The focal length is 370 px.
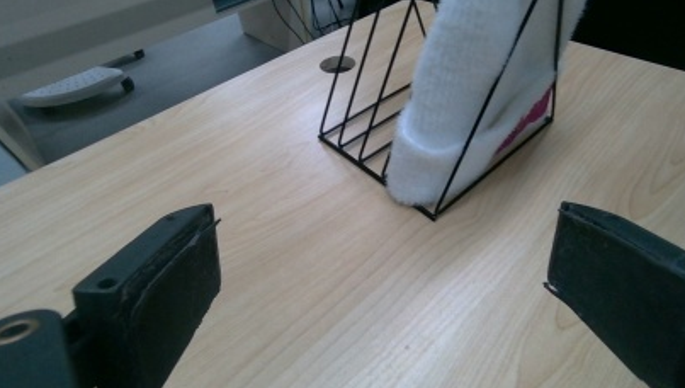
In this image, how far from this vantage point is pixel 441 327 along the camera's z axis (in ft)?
0.811

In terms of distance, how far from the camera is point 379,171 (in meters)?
0.355

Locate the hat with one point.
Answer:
(483, 87)

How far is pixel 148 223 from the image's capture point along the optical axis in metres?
0.333

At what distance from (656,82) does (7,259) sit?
0.685 m

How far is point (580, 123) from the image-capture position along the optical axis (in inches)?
15.00

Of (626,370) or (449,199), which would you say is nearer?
(626,370)

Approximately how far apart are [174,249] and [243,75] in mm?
477

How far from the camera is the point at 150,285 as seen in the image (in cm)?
6.5

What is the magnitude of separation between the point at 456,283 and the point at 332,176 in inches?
5.98

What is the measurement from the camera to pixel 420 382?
225mm

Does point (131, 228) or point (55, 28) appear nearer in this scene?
point (131, 228)

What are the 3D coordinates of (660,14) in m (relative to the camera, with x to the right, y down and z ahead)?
(0.872, -0.492, 1.008)

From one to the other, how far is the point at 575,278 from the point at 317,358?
0.191 meters

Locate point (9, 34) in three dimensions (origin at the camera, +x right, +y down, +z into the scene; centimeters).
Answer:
(-91.7, -43.8, 101.9)

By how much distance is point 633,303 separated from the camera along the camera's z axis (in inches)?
2.80

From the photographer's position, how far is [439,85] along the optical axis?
246 mm

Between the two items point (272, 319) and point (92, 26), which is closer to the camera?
point (272, 319)
